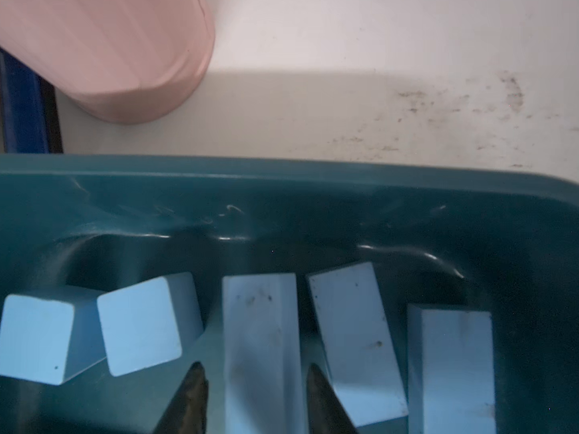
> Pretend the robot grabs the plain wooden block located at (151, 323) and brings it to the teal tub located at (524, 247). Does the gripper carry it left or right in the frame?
right
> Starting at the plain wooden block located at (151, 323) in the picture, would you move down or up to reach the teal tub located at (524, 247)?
up
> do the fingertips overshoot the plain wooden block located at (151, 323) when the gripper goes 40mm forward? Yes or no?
Yes.
